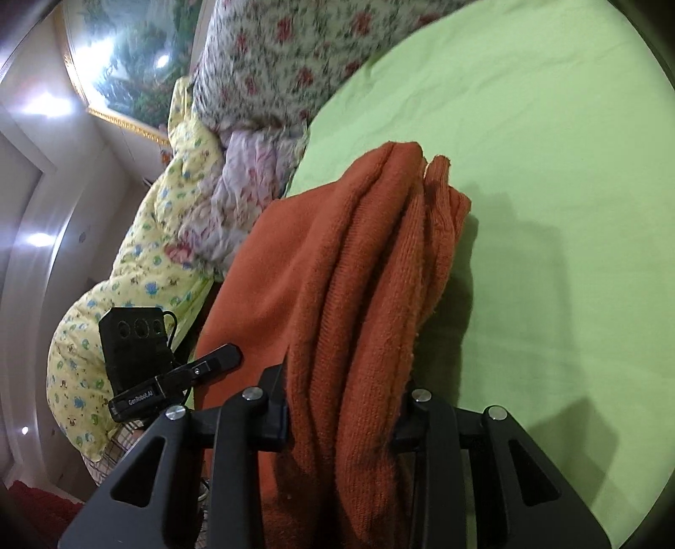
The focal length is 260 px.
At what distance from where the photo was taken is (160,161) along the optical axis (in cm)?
137.2

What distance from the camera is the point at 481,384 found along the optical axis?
0.11 metres

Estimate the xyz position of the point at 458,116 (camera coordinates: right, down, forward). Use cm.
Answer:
(10.7, -14.3, 17.4)

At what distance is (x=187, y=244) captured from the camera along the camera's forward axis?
21.39 inches

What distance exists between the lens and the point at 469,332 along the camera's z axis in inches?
4.90

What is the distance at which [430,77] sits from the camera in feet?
0.68

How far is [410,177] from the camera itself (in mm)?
98

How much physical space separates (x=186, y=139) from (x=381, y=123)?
582mm

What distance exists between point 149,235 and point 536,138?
71.8 centimetres

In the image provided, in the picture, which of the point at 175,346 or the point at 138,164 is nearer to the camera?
the point at 175,346

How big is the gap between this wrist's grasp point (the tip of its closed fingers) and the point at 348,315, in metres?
0.06

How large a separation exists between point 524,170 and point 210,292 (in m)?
0.65

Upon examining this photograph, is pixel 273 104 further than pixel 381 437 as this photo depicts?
Yes

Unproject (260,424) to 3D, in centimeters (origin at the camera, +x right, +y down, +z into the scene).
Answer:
(-2.4, 4.5, 7.1)

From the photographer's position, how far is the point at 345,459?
2.58 inches

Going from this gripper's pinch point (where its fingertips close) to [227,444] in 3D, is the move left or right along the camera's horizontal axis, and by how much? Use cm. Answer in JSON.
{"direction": "left", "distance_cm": 3.0}

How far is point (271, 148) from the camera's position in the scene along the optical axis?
1.656ft

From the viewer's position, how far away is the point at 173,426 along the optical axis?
0.06m

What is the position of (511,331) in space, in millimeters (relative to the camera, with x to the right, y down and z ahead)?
(85, 24, 103)

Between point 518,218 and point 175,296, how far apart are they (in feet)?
1.99

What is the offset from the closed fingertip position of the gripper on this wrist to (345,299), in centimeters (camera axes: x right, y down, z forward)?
(0.2, -3.1, -4.8)

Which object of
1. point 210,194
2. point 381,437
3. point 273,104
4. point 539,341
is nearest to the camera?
point 381,437

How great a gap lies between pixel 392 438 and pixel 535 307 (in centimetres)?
8.9

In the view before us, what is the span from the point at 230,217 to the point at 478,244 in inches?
20.28

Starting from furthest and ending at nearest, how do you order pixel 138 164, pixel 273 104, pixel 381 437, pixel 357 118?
pixel 138 164 → pixel 273 104 → pixel 357 118 → pixel 381 437

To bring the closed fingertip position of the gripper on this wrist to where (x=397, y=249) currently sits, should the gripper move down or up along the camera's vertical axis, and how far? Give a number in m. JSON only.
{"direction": "up", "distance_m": 0.047}

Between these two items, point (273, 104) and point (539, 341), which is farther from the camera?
point (273, 104)
